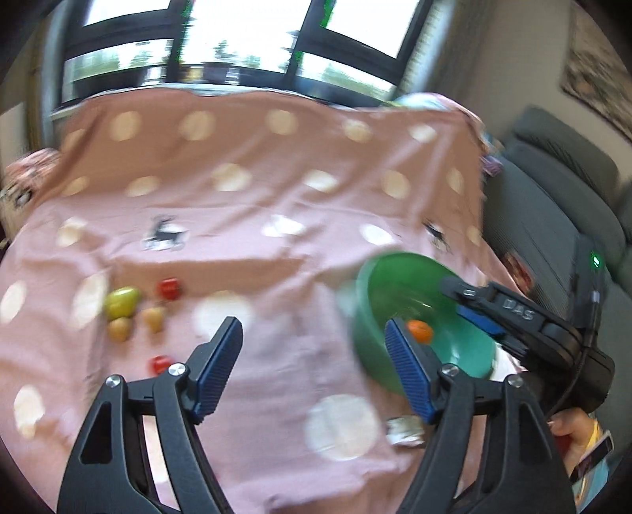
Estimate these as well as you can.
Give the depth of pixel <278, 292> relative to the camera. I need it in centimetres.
About 29.8 cm from the camera.
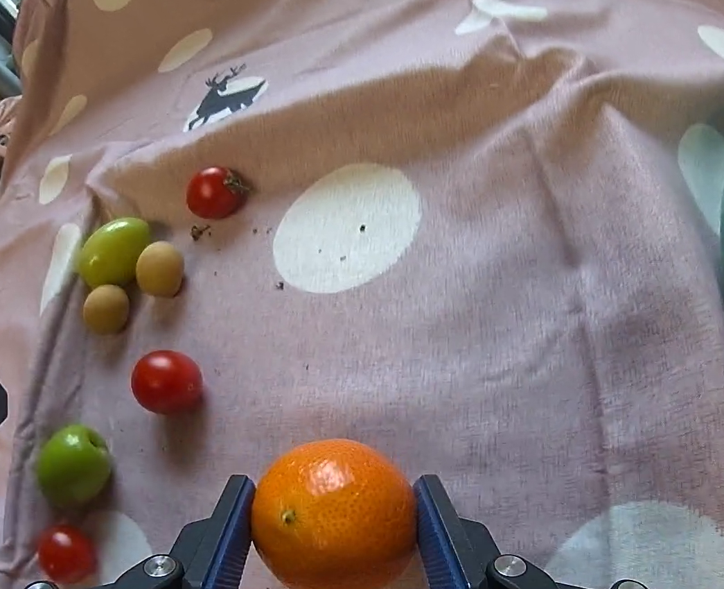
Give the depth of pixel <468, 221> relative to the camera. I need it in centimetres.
About 16.4 cm from the camera.
